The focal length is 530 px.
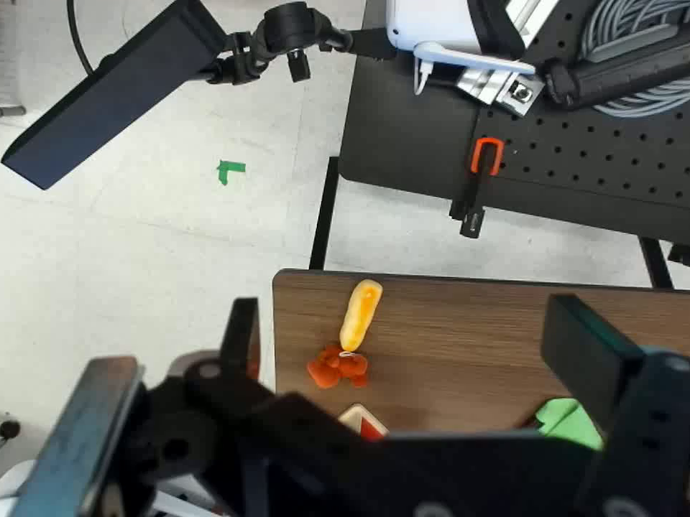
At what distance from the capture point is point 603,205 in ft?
1.954

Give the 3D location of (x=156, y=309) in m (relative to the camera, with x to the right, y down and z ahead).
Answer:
(-0.586, 0.160, 1.606)

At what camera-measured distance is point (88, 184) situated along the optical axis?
1.525 m

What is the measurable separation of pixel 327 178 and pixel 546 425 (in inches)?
34.38

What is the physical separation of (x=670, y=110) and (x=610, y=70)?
0.293ft

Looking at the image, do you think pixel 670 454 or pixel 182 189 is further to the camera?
pixel 182 189

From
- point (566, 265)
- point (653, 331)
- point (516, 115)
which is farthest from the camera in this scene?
point (566, 265)

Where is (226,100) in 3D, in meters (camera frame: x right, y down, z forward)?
(-0.318, -0.422, 1.389)

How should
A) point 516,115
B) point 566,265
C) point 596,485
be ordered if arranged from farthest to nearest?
1. point 566,265
2. point 516,115
3. point 596,485

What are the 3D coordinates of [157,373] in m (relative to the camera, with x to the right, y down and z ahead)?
(-0.603, 0.372, 1.665)

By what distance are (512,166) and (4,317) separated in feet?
5.750

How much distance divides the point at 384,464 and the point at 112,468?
0.045m

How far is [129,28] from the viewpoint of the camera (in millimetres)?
1372

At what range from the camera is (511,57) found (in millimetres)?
541

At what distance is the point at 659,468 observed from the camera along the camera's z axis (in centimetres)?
8.1

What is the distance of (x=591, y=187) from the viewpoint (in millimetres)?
590

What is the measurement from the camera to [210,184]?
146.6 centimetres

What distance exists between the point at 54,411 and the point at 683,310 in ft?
6.137

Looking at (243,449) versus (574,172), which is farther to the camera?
(574,172)

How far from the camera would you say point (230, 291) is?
1.546 metres

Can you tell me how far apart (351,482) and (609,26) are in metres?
0.585

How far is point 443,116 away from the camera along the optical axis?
0.598m

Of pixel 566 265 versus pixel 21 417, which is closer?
pixel 566 265
